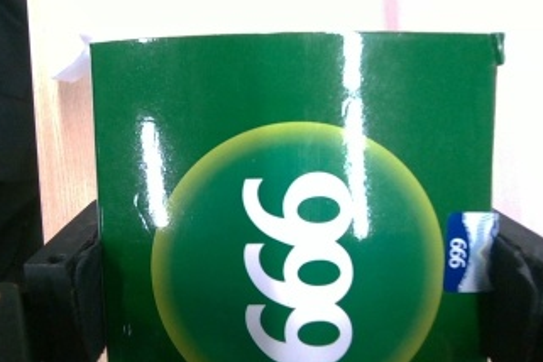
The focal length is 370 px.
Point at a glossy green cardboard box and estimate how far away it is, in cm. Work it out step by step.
Position in the image: (293, 146)
Edge pixels: (101, 211), (490, 209)
Apparent span = √((490 - 101)² + (211 - 209)²) = 389 px
Actual span ≈ 7.5 cm
Distance from the camera = focal length · actual span / apparent span = 370 · 7.5 / 389 = 7.1 cm
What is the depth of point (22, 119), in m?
0.243
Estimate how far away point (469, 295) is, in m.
0.073
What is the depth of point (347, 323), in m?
0.071
